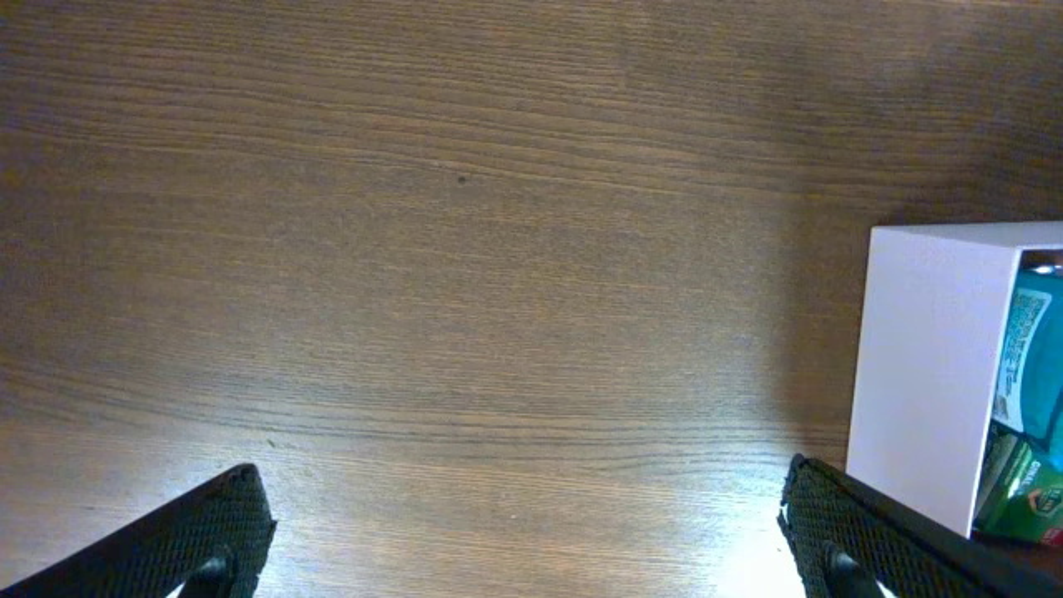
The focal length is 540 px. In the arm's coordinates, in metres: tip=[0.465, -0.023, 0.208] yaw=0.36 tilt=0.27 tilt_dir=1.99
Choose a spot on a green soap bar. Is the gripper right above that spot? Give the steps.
Green soap bar: pixel (1020, 487)
Where the gripper would land: (539, 288)
Offset right in the image ≈ 0.268 m
Offset up in the image ≈ -0.103 m
Image right, in the arm's axes = (cos(yaw), sin(yaw)) = (cos(0.36), sin(0.36)) = (0.936, 0.352)
Image up, in the arm's axes = (-sin(yaw), cos(yaw)) = (-0.352, 0.936)
Move = offset right · image right + offset up · image up = 0.268 · (0.936, 0.352) + (-0.103) · (-0.352, 0.936) = (0.287, -0.002) m
New position = tip + move = (0.465, -0.023) + (0.287, -0.002) = (0.752, -0.025) m
Length of the move = √(0.287² + (-0.002)²) = 0.287 m
Lined up (within 0.02 m)? 0.287 ≥ 0.02, so no
